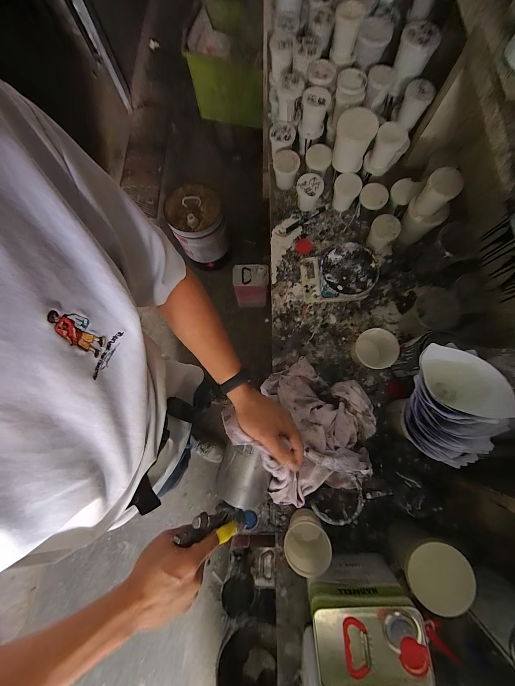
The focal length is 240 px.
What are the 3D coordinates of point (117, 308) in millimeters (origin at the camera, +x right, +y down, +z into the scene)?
(-137, -34, 237)

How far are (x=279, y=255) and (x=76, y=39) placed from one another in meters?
2.024

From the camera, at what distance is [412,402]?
0.452m

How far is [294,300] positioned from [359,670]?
70.9cm

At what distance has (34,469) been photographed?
193 mm

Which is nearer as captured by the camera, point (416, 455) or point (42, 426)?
point (42, 426)

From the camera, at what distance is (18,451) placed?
0.179 meters

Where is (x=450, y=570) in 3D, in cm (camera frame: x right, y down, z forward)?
(33.8, 39.9, 42.2)

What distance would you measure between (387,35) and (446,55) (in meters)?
0.183

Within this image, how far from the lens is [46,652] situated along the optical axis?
25.9 centimetres

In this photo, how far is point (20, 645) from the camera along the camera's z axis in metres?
0.261

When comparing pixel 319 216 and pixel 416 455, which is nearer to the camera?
pixel 416 455

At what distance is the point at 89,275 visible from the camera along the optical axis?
0.209 metres

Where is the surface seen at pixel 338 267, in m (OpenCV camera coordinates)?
(0.219, -0.203, 0.651)

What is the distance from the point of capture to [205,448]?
1.171 metres

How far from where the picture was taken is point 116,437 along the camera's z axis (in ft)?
0.908

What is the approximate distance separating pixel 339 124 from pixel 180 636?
200.9 centimetres

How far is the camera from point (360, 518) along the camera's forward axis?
565 mm

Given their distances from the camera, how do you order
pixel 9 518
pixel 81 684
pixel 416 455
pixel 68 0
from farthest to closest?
1. pixel 68 0
2. pixel 81 684
3. pixel 416 455
4. pixel 9 518

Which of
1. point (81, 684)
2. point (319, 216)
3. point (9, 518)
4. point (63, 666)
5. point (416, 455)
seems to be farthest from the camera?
point (81, 684)

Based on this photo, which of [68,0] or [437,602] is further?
[68,0]

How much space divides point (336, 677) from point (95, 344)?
622 millimetres

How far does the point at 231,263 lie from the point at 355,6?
3.660 ft
